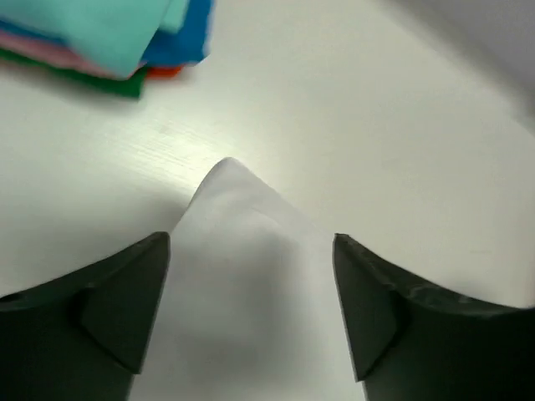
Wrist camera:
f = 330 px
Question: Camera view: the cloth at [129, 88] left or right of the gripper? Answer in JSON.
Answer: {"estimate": "left"}

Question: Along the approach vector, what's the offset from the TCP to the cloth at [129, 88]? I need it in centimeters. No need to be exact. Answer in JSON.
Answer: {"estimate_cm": 16}

